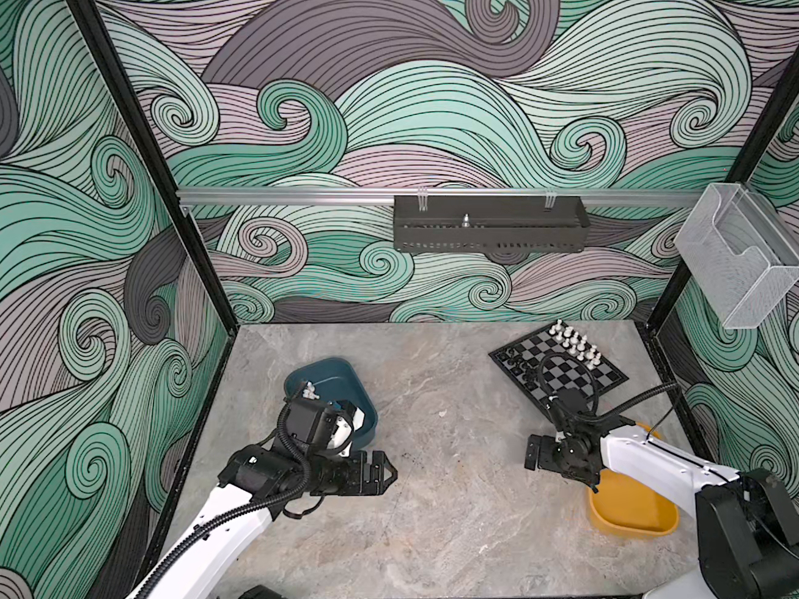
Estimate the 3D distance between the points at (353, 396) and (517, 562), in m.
0.515
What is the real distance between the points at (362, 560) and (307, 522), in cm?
13.7
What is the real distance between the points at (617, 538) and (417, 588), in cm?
39.8
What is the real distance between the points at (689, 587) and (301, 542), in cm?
64.9
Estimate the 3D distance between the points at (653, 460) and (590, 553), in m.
0.373
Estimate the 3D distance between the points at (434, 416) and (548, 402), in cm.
33.6
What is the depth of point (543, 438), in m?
0.849
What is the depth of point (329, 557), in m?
0.836
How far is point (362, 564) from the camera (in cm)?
83.4
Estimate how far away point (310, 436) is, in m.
0.583
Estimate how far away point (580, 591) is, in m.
0.806
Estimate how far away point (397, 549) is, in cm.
86.0
